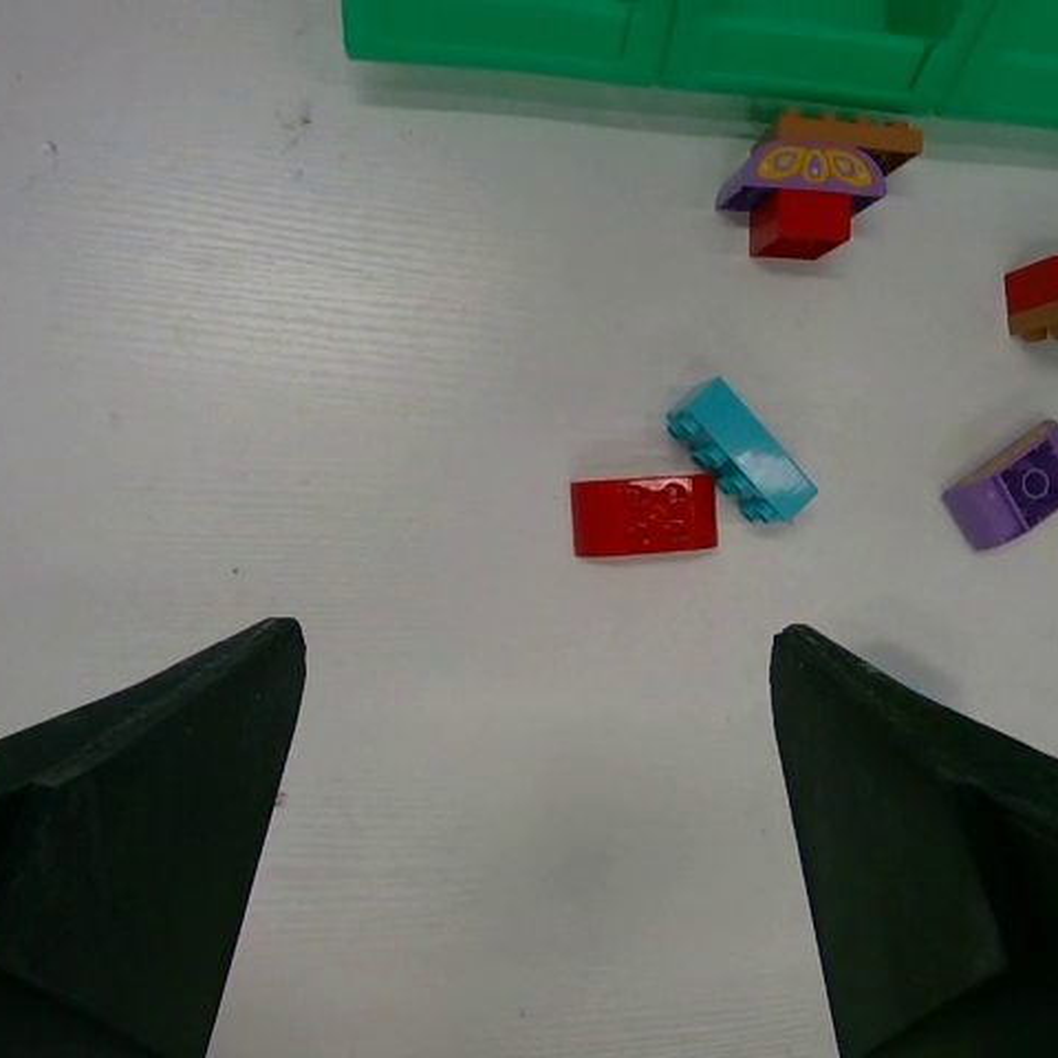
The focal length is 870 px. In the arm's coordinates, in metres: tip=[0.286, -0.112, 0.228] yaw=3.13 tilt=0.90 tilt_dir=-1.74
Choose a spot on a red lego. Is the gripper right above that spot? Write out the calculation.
Red lego: pixel (622, 516)
Going straight down, the gripper lands at: (448, 583)
Error right in the image ≈ 0.069 m
Error up in the image ≈ 0.028 m
Image right, in the arm's axes = (cos(yaw), sin(yaw)) = (cos(3.13), sin(3.13)) = (-1.000, 0.012)
Image up, in the arm's axes = (-sin(yaw), cos(yaw)) = (-0.012, -1.000)
Move = error right · image right + error up · image up = 0.069 · (-1.000, 0.012) + 0.028 · (-0.012, -1.000) = (-0.069, -0.027) m
Target = tip + move = (0.286, -0.112) + (-0.069, -0.027) = (0.217, -0.139) m
Length of the move = √((-0.069)² + (-0.027)²) = 0.074 m
Lined up (within 0.02 m)? 0.074 ≥ 0.02, so no
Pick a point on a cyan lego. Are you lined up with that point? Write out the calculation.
Cyan lego: pixel (719, 430)
Going straight down, the gripper lands at: (448, 583)
Error right in the image ≈ 0.104 m
Error up in the image ≈ 0.062 m
Image right, in the arm's axes = (cos(yaw), sin(yaw)) = (cos(3.13), sin(3.13)) = (-1.000, 0.012)
Image up, in the arm's axes = (-sin(yaw), cos(yaw)) = (-0.012, -1.000)
Move = error right · image right + error up · image up = 0.104 · (-1.000, 0.012) + 0.062 · (-0.012, -1.000) = (-0.105, -0.061) m
Target = tip + move = (0.286, -0.112) + (-0.105, -0.061) = (0.181, -0.173) m
Length of the move = √((-0.105)² + (-0.061)²) = 0.121 m
Lined up (within 0.02 m)? 0.121 ≥ 0.02, so no
